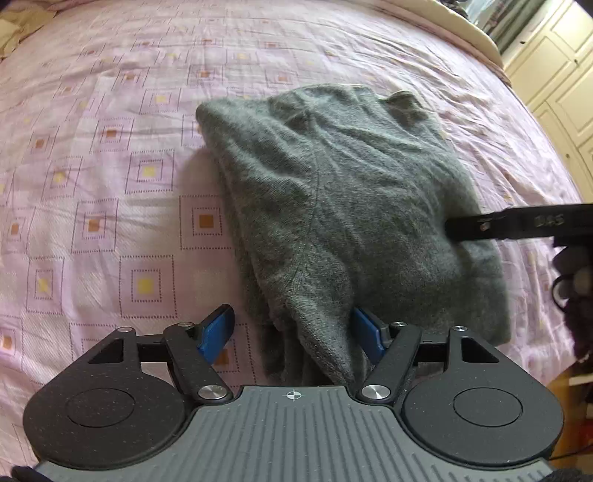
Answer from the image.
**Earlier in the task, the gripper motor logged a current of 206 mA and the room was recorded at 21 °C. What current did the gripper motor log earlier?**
206 mA

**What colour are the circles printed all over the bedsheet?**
They're squares, not circles

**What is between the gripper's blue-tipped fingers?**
Grey fabric

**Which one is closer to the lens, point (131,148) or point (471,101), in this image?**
point (131,148)

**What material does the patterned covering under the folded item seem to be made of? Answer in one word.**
Fabric

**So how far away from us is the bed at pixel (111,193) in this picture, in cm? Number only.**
16.2

